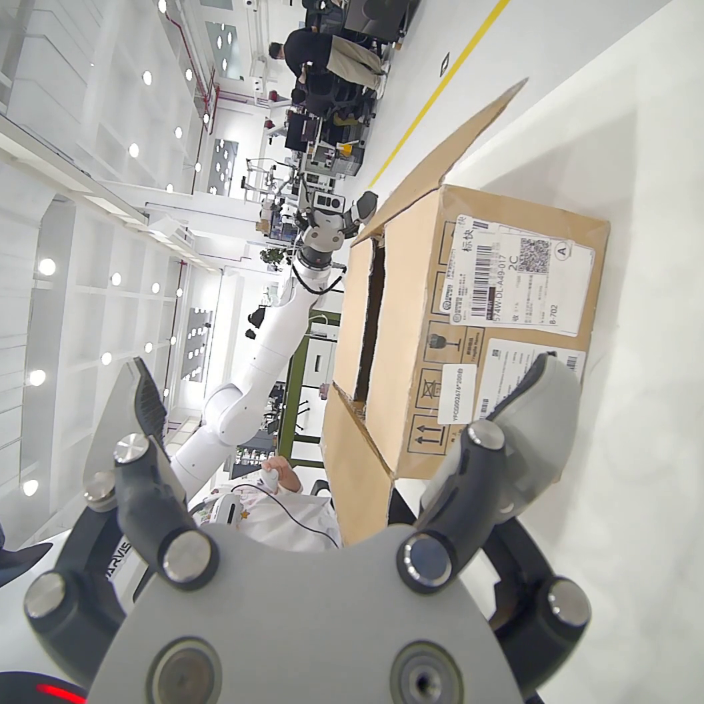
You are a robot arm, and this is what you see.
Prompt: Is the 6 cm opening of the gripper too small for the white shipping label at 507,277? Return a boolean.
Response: true

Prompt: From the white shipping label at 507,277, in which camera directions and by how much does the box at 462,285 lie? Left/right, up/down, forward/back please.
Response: 4.1 cm left / 0.8 cm down / 0.6 cm back

